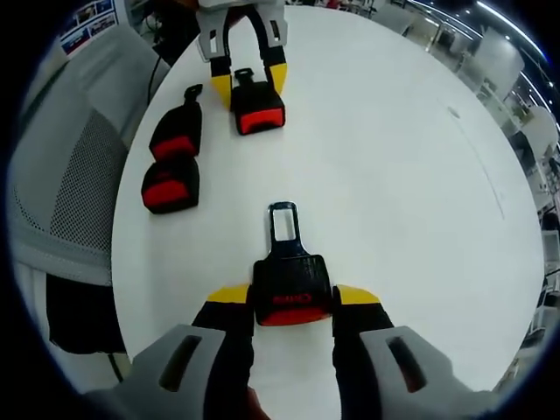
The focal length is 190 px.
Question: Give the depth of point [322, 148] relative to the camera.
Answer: 17.8 cm

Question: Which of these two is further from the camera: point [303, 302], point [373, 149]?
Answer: Point [373, 149]

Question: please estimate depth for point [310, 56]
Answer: 26.6 cm

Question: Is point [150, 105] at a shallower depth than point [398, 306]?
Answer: No

